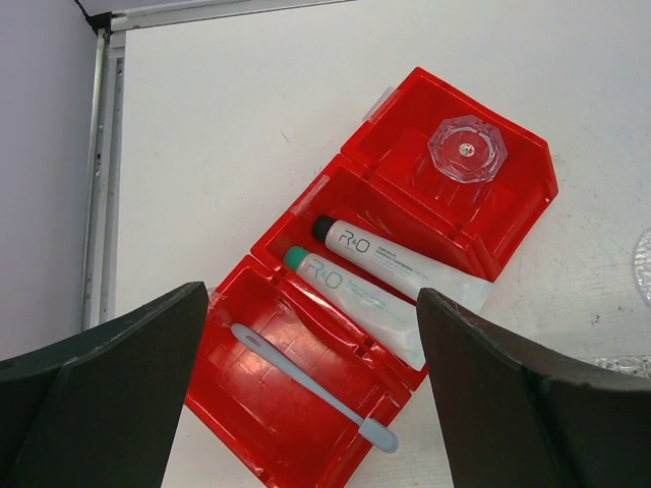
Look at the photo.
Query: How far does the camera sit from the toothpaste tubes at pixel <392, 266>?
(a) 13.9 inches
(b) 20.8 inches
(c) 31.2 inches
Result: a
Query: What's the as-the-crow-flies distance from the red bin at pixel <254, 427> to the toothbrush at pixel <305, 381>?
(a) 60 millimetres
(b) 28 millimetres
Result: a
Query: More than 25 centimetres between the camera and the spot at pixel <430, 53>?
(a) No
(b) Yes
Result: b
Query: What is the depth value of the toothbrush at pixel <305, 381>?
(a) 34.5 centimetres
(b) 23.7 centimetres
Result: a
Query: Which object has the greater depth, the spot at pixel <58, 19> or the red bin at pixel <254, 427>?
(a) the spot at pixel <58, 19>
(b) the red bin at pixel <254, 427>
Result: a
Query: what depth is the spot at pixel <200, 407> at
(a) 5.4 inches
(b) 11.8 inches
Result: b
